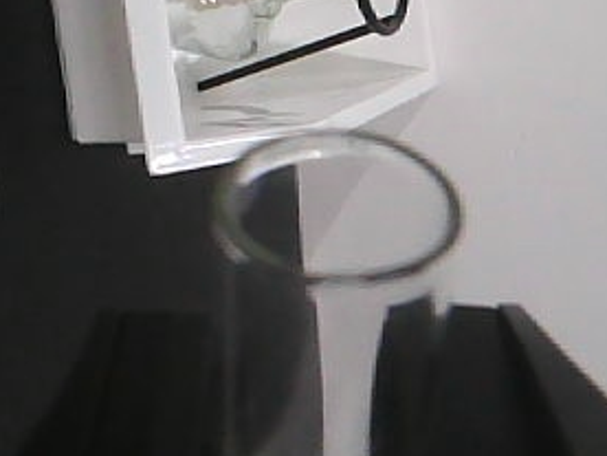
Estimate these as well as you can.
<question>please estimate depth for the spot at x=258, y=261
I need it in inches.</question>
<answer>4.0</answer>
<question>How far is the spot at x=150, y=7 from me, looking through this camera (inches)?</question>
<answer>17.7</answer>
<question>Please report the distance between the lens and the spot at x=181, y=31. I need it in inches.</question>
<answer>21.3</answer>
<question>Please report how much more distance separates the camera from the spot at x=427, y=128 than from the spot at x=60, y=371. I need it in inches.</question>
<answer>5.7</answer>
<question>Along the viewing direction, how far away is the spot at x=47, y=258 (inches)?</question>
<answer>19.9</answer>
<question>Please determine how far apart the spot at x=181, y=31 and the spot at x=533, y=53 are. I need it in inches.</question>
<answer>8.2</answer>
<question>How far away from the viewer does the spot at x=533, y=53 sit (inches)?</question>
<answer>24.3</answer>
